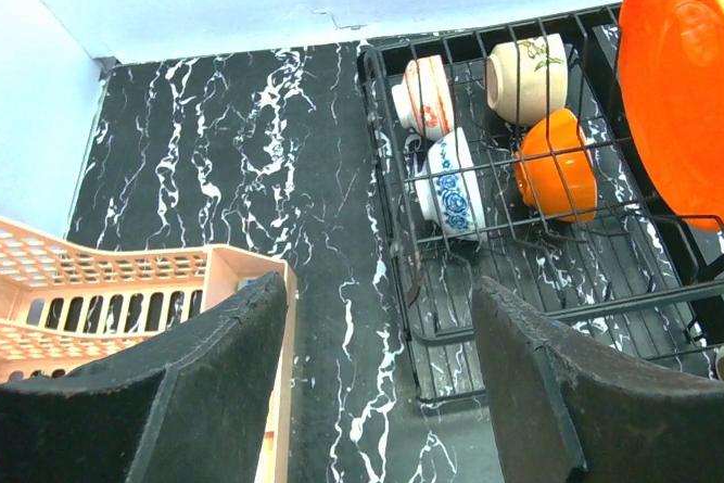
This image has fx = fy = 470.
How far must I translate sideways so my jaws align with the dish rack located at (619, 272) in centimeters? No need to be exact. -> Right 25 cm.
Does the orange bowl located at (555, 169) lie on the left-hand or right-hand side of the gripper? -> Right.
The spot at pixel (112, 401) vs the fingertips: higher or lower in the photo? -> Lower.
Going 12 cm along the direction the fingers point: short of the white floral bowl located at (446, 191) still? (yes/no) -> Yes.
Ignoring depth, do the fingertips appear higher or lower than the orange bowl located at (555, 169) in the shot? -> Lower.
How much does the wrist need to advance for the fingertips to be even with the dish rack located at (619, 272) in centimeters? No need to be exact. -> About 20 cm.
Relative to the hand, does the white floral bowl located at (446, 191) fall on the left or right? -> Right.
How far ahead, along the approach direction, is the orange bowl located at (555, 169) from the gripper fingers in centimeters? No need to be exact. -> About 24 cm.
